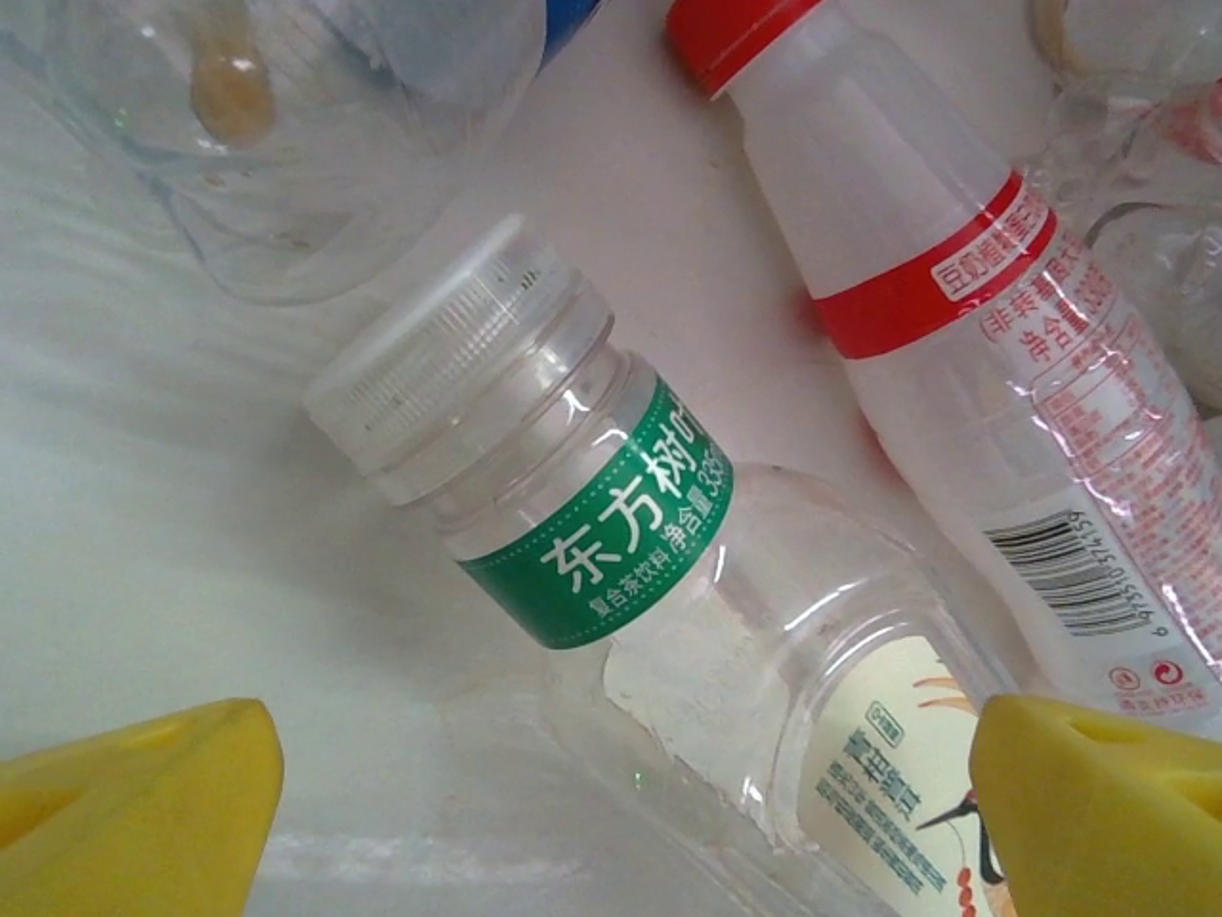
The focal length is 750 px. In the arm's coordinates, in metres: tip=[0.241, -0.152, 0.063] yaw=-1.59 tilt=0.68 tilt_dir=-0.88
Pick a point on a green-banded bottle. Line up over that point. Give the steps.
Green-banded bottle: at (631, 554)
Where the gripper would land: (483, 647)
Gap right in the image ~ 0.003 m
Gap up in the image ~ 0.022 m
Image right, in the arm's axes = (cos(yaw), sin(yaw)) = (cos(-1.59), sin(-1.59)) = (-0.019, -1.000)
Image up, in the arm's axes = (-sin(yaw), cos(yaw)) = (1.000, -0.019)
Move = gap right * image right + gap up * image up = 0.003 * (-0.019, -1.000) + 0.022 * (1.000, -0.019) = (0.022, -0.003) m
Target = tip + move = (0.241, -0.152) + (0.022, -0.003) = (0.263, -0.155) m
Length of the move = sqrt(0.022**2 + (-0.003)**2) = 0.022 m
Lined up to begin with (within 0.02 m)? 0.022 >= 0.02, so no
